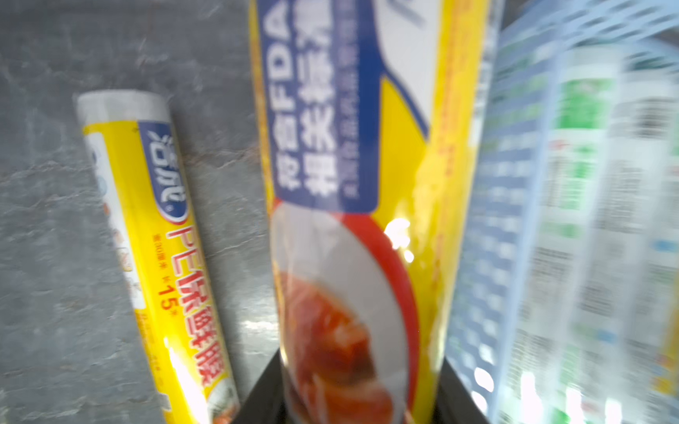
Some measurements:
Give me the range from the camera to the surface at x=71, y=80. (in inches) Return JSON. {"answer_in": 6.6}
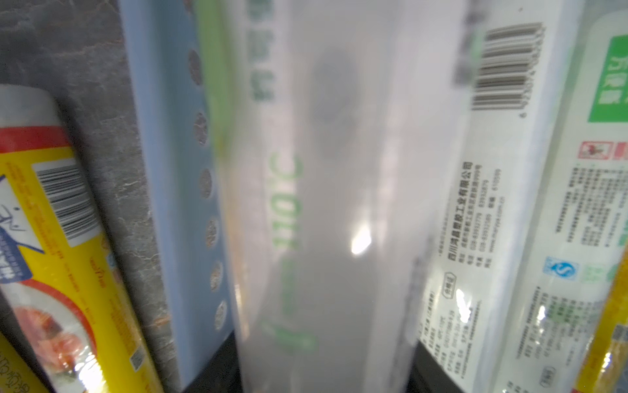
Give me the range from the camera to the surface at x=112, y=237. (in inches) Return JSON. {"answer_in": 5.5}
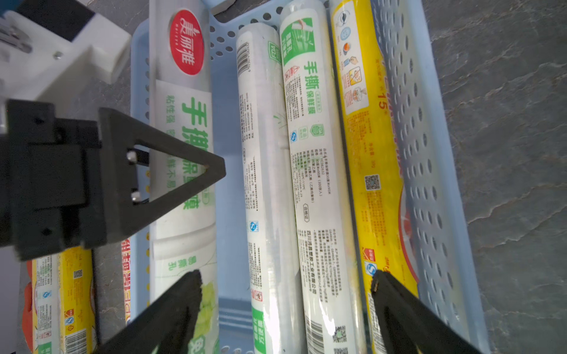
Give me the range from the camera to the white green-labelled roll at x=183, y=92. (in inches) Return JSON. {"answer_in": 5.8}
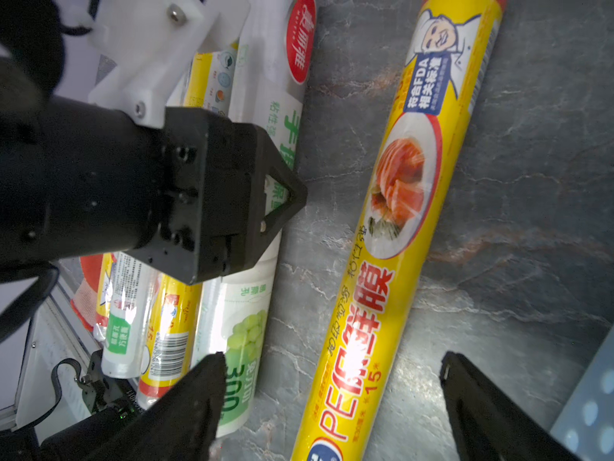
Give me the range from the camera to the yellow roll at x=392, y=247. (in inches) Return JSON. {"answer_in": 4.9}
